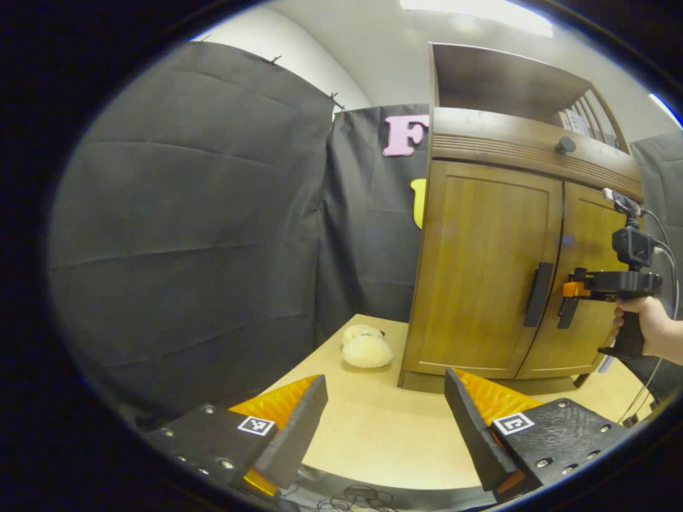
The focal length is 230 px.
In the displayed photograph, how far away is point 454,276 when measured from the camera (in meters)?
0.436

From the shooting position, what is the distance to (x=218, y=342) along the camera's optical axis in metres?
0.904

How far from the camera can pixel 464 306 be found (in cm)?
43.5

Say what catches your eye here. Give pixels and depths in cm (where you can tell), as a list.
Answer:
- dark vertical handle (538, 294): 33.1 cm
- round knob (565, 145)
- wooden shoe cabinet (486, 277): 40.7 cm
- table (379, 441)

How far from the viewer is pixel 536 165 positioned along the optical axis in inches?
12.43

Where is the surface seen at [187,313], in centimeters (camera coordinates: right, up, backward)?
(-67.7, -27.0, -79.0)

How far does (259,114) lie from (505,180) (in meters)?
1.177

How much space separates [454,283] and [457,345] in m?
0.180

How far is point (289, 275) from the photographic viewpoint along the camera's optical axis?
126.8 centimetres

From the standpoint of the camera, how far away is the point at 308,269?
54.40 inches

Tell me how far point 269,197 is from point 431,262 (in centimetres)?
94.0

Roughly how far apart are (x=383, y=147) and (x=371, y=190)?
325mm

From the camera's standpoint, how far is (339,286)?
1412 mm

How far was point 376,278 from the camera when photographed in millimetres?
1317

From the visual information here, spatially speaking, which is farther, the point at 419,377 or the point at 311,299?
the point at 311,299

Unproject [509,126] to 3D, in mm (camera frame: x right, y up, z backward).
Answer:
(356, 339, -326)

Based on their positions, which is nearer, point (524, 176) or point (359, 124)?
point (524, 176)

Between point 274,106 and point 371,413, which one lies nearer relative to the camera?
point 371,413
